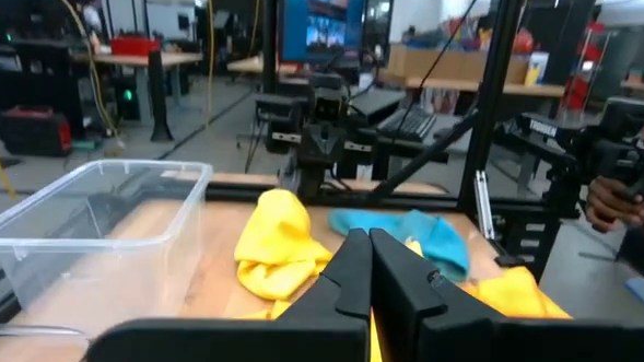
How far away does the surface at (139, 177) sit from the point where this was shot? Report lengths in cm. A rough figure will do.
58 centimetres
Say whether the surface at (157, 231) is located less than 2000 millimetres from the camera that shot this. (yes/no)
yes
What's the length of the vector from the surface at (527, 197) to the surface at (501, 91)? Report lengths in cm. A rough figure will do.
32 centimetres
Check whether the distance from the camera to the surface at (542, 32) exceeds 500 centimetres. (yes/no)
no
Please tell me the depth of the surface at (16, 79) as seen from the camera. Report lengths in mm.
3628 millimetres
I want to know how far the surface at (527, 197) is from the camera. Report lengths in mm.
885 millimetres
